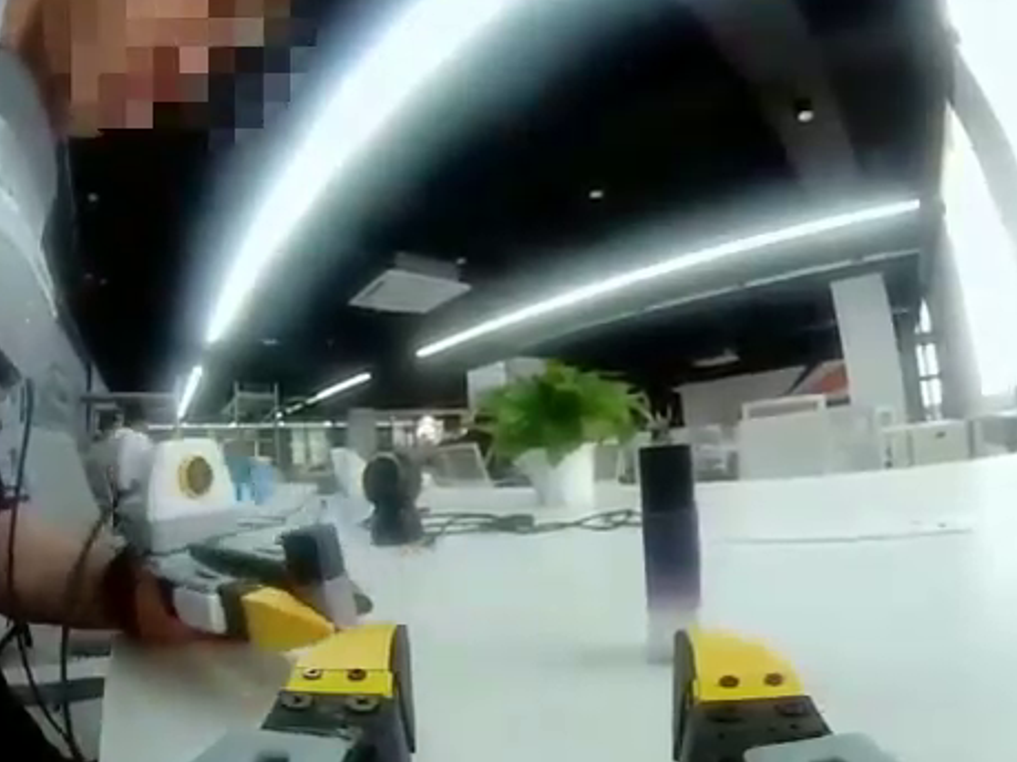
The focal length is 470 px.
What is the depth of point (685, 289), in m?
4.534
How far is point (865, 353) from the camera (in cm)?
428.0
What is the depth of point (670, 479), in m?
0.230
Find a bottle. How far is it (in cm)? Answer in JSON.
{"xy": [672, 539], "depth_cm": 22.8}
